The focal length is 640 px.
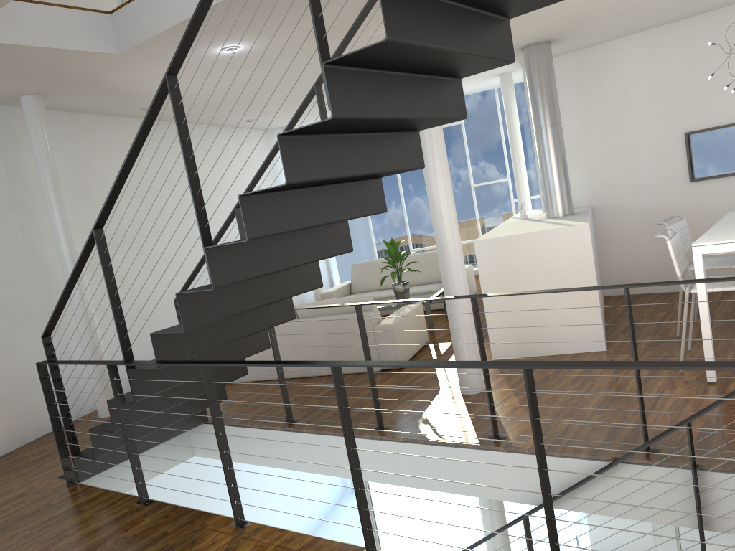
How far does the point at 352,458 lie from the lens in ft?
7.18

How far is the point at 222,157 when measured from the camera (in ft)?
23.8

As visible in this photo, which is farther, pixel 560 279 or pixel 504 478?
pixel 560 279

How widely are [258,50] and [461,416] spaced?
9.41 feet

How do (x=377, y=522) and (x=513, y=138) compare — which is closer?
(x=377, y=522)

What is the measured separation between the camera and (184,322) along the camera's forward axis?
2672 mm

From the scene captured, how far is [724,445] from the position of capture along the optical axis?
8.45ft

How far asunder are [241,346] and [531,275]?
6.46 feet

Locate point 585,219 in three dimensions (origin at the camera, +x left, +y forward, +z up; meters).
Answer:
(-1.52, 4.43, 0.51)

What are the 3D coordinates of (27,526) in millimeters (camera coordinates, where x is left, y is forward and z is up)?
(1627, 3047, -1125)

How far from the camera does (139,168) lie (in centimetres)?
595

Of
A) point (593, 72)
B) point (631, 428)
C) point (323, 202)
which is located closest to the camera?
point (323, 202)

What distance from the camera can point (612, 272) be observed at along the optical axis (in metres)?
5.79

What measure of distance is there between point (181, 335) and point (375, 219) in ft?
21.2

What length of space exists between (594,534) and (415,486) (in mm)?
1228

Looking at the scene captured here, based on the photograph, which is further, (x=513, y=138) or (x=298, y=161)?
(x=513, y=138)

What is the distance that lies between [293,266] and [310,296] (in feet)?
19.9

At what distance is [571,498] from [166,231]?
184 inches

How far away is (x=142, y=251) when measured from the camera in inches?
230

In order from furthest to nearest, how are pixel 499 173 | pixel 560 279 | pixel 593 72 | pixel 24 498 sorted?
pixel 499 173 → pixel 593 72 → pixel 560 279 → pixel 24 498

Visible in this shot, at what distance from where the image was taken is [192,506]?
5968 mm

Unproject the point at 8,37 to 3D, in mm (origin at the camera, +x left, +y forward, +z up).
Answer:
(1930, 3426, 1371)

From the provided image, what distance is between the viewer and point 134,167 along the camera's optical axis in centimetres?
588
